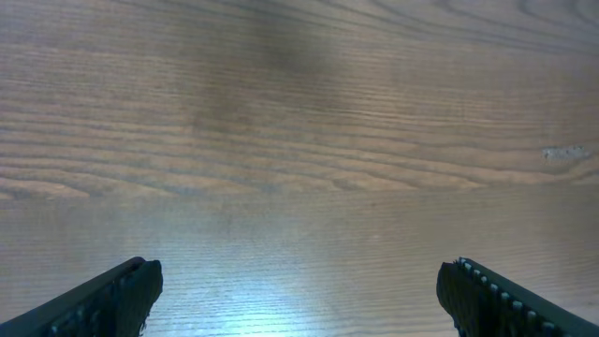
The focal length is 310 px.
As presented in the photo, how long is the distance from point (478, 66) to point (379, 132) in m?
0.178

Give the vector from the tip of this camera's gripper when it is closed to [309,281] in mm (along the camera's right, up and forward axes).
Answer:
(9, -86, 228)

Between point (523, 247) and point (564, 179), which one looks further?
point (564, 179)

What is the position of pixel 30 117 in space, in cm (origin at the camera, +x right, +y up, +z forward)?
(-25.0, 4.7, 27.7)

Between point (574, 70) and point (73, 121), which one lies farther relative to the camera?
point (574, 70)

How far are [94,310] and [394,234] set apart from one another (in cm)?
32.6

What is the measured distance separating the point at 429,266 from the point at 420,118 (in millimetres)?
178

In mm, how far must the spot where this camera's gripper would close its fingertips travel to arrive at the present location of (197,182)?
235

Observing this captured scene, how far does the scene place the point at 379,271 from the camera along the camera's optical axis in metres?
0.342

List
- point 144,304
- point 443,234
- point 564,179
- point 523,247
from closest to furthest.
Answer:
point 144,304
point 443,234
point 523,247
point 564,179

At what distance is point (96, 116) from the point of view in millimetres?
290

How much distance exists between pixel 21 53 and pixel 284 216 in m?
0.291

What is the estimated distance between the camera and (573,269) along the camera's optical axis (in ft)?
1.338

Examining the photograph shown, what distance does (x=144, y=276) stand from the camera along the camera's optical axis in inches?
3.47

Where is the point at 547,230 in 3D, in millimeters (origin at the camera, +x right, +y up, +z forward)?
(331, -83, 404)

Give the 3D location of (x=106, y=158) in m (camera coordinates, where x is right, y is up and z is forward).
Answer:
(-0.187, 0.010, 0.288)

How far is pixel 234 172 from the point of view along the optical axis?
31.5cm

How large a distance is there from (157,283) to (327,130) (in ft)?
0.883

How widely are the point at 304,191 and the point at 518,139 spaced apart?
30.7cm

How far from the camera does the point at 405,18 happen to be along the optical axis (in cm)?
38.2

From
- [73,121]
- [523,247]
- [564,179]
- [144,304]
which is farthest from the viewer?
[564,179]

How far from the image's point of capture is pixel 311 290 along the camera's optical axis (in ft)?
1.058

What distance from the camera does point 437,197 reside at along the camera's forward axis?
0.369 m

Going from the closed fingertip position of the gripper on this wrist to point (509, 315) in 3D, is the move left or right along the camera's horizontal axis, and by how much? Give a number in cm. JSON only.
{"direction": "right", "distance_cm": 4.8}

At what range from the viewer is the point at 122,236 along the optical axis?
0.937 ft

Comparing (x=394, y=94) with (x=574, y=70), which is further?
(x=574, y=70)

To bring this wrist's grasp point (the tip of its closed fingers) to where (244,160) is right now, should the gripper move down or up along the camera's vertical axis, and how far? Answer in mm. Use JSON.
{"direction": "up", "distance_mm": 42}
